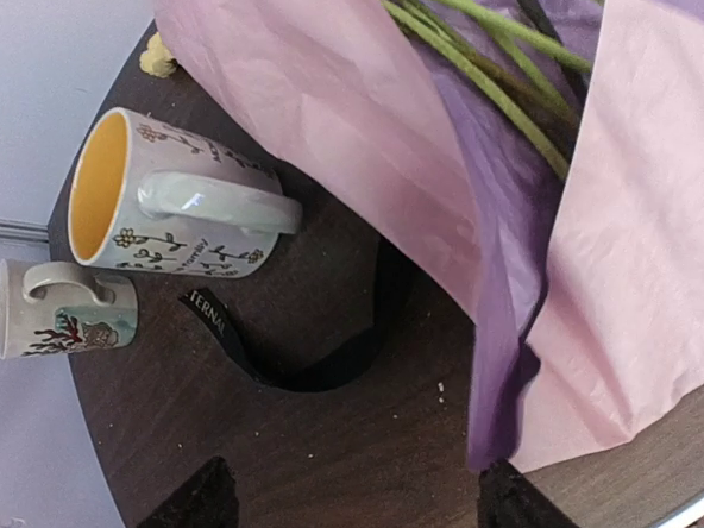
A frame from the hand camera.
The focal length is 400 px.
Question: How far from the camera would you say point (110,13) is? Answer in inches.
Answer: Approximately 16.5 inches.

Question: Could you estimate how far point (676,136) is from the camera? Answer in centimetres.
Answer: About 10.9 centimetres.

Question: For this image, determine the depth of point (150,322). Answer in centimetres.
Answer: Estimated at 34.6 centimetres.

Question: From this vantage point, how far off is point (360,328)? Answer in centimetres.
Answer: Looks like 22.4 centimetres.

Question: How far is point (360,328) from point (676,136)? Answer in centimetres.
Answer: Estimated: 18.3 centimetres.

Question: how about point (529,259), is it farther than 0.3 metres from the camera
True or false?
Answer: false

